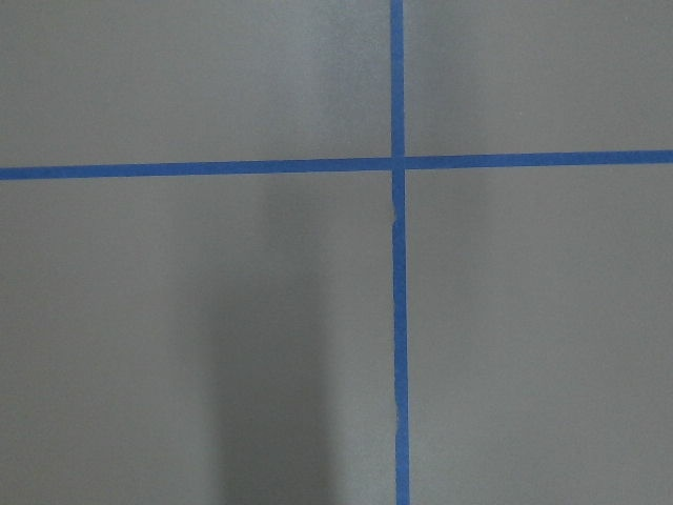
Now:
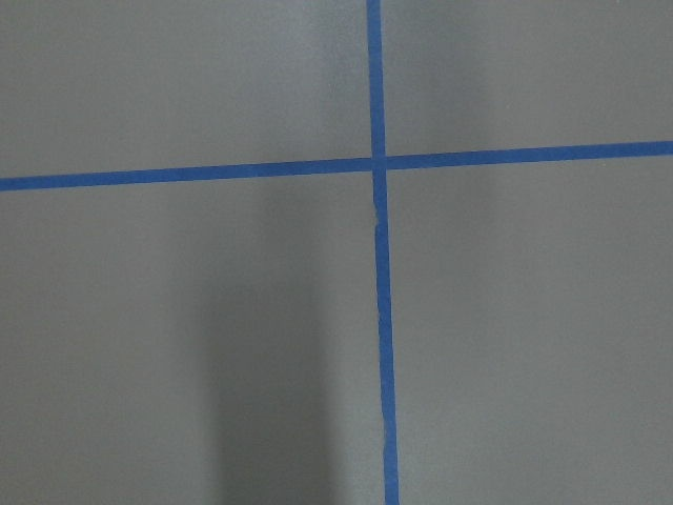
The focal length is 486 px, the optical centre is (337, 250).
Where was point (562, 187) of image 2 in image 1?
[569, 191]
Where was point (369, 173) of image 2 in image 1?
[388, 172]
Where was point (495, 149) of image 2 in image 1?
[508, 153]
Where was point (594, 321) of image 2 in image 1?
[598, 317]
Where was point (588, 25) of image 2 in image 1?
[596, 40]
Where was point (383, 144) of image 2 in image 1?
[403, 145]
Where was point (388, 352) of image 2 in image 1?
[402, 343]
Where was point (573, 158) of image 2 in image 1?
[580, 163]
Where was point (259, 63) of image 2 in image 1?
[286, 66]
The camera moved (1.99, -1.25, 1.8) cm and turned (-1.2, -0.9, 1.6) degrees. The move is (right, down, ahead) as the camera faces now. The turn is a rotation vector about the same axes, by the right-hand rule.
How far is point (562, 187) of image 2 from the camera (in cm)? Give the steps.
Same point in image 1: (569, 191)
Lens distortion: small
Without the rotation = (569, 191) rotated by (1.2, 0.9, -1.6) degrees = (577, 174)
Parallax in x = 577 - 562 = 15 px
Pixels from centre = 577 - 337 = 240 px
Depth = (focal length * move right - pixels from centre * move ahead) / parallax = (486 * 1.99 - 240 * 1.8) / 15 = (967.14 - 432) / 15 = 535.14 / 15 = 35.7 cm
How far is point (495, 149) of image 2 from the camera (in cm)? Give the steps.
Same point in image 1: (508, 153)
Lens distortion: small
Without the rotation = (508, 153) rotated by (1.2, 0.9, -1.6) degrees = (514, 137)
Parallax in x = 514 - 495 = 19 px
Pixels from centre = 514 - 337 = 177 px
Depth = (focal length * move right - pixels from centre * move ahead) / parallax = (486 * 1.99 - 177 * 1.8) / 19 = (967.14 - 318.6) / 19 = 648.54 / 19 = 34.1 cm
